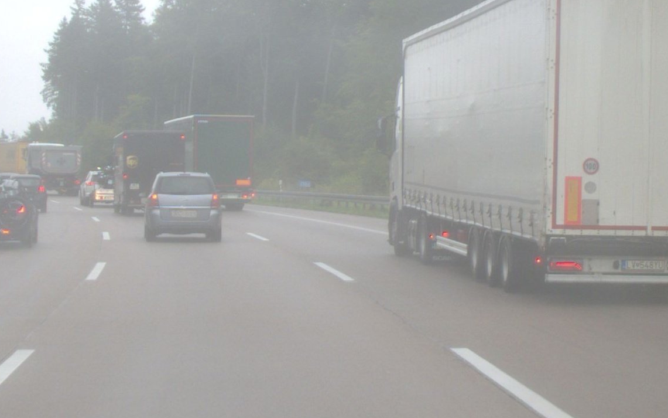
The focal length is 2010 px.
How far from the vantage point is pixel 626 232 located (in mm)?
22873

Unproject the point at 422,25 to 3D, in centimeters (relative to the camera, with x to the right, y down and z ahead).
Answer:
(101, -208, 2299)

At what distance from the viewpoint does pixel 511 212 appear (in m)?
27.2

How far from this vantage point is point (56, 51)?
38709 mm

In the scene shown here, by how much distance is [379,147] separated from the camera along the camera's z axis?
23.1 meters

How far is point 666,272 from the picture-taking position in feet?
76.3

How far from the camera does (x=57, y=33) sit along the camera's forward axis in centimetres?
3879

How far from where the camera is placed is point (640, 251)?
2301 centimetres

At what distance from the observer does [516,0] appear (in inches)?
904

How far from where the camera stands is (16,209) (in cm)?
3880
